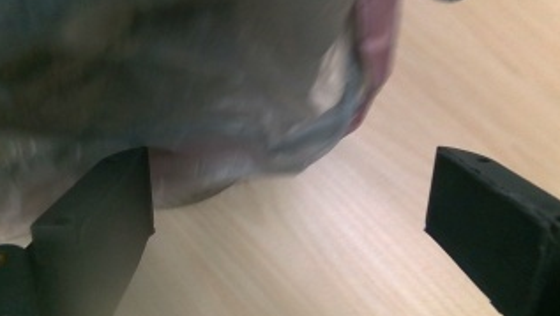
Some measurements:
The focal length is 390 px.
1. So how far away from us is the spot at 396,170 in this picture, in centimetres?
About 30.9 centimetres from the camera.
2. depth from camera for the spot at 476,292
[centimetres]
I'd estimate 28.9 centimetres.
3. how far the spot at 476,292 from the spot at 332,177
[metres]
Just about 0.130 metres.
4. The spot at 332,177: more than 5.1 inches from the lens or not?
yes
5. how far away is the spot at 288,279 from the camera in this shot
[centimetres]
I'd estimate 28.4 centimetres.
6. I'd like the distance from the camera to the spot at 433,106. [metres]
The depth is 0.327 metres.
